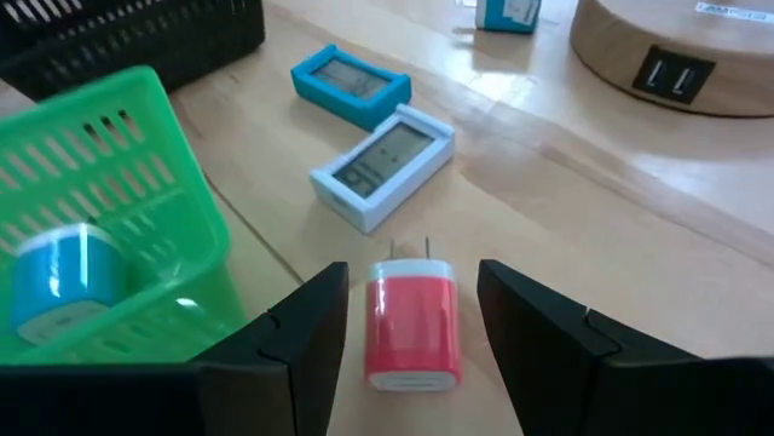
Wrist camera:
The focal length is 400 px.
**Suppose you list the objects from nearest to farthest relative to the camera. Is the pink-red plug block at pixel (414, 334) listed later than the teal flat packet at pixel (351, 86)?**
No

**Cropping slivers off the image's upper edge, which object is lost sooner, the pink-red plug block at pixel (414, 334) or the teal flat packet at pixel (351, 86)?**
The teal flat packet

